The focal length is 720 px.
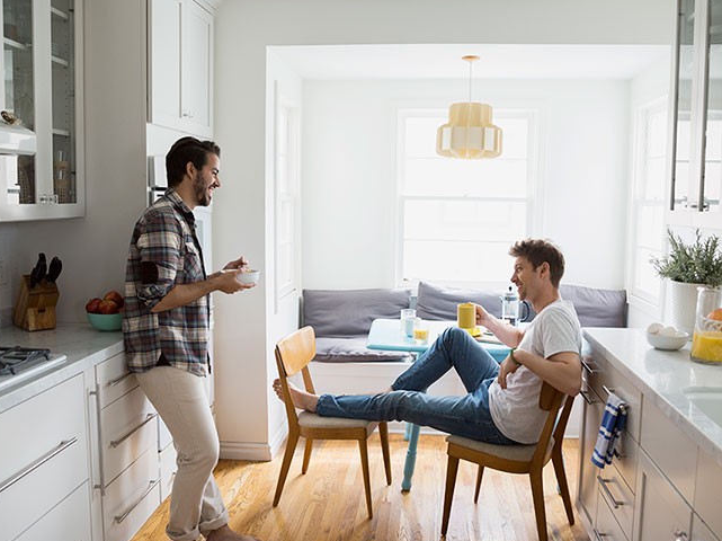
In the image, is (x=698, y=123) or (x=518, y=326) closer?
(x=698, y=123)

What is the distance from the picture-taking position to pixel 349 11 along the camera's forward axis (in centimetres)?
372

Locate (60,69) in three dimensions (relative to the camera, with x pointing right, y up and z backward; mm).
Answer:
(-1261, 843, -3017)

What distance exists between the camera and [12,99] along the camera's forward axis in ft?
8.70

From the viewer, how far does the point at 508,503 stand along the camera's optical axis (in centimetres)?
343

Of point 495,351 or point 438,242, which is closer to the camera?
point 495,351

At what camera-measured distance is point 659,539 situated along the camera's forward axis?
2061 millimetres

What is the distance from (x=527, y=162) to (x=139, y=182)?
2.98 meters

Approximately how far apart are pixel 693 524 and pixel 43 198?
8.20 feet

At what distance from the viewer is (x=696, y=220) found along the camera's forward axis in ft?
8.74

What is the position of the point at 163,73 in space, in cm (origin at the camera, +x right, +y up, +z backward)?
(-88, 87, -320)

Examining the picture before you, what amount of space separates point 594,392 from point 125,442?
1.87 metres

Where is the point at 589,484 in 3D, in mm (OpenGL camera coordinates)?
(950, -887, -2976)

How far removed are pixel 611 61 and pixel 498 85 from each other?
3.14 ft

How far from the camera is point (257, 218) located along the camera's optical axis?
3850mm

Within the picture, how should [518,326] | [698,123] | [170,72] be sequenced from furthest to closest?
[518,326] > [170,72] > [698,123]

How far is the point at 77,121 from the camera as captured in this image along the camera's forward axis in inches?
122

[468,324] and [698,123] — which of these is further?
[468,324]

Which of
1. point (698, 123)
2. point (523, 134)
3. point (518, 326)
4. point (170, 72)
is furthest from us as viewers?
point (523, 134)

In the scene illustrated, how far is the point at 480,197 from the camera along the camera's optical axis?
5215 mm

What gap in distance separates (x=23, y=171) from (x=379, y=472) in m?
2.28

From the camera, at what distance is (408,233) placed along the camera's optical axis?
17.5 ft

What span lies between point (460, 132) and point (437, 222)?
4.14 feet
